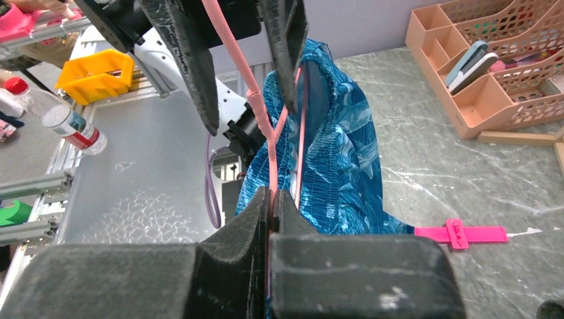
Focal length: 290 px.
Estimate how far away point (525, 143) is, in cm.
55.8
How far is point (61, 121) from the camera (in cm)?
61.5
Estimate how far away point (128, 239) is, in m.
0.59
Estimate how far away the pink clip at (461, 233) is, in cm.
47.0
